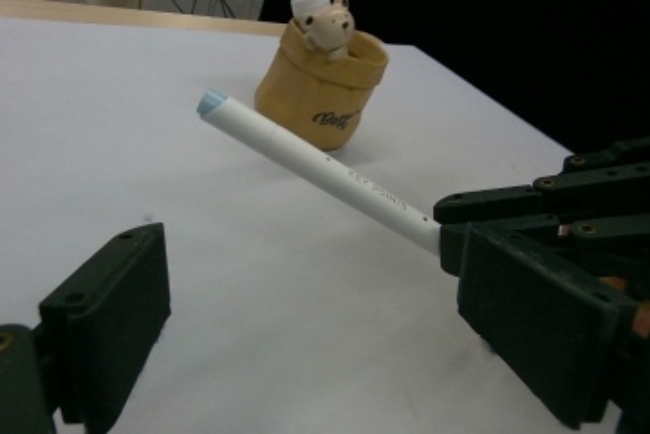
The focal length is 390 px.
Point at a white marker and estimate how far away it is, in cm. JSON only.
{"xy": [222, 113], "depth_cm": 14.1}
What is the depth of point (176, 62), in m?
0.348
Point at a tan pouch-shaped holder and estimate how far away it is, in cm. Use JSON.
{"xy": [313, 89], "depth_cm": 26.6}
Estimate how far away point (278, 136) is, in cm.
14.6
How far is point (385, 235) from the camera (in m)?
0.262
